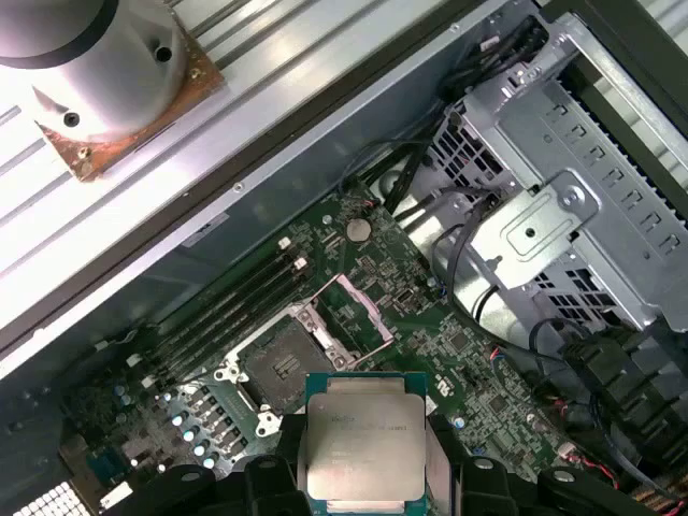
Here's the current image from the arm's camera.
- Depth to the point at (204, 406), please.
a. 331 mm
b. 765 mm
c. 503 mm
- a
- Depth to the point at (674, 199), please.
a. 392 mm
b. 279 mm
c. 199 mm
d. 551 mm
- b
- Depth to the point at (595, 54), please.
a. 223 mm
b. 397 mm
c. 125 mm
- a
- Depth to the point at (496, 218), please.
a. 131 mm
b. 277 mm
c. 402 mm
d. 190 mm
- b
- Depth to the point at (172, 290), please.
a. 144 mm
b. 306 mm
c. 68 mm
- b
